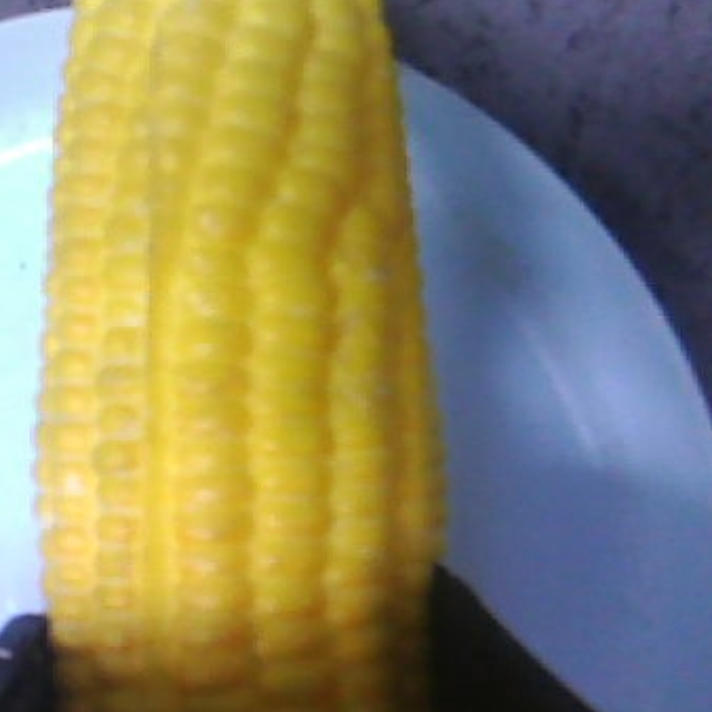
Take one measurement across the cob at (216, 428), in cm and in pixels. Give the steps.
Actual size: about 4.4 cm
Endpoints: (39, 431), (440, 425)
Apparent size = sqrt((440 - 39)^2 + (431 - 425)^2) = 401 px
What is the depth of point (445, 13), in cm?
16.9
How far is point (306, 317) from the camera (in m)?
0.11
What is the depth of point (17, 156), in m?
0.18
